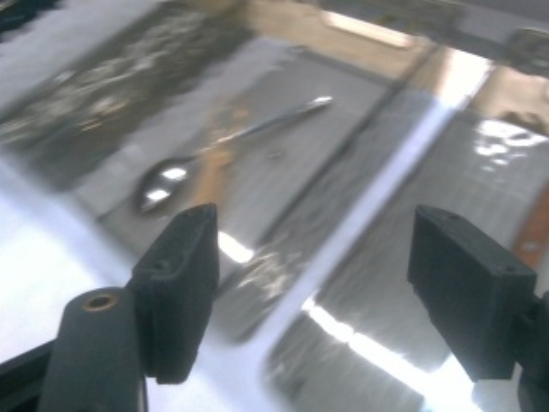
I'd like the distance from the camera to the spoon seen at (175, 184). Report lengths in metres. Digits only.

0.288

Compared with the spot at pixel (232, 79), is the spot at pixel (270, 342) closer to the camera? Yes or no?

Yes

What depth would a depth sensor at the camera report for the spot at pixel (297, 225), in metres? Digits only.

0.219

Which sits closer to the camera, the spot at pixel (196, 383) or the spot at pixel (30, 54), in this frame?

spot at pixel (196, 383)

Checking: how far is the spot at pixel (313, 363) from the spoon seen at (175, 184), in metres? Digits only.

0.163

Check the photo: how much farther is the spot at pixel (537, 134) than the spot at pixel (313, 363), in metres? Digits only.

0.063

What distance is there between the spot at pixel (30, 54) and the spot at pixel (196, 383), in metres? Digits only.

0.359

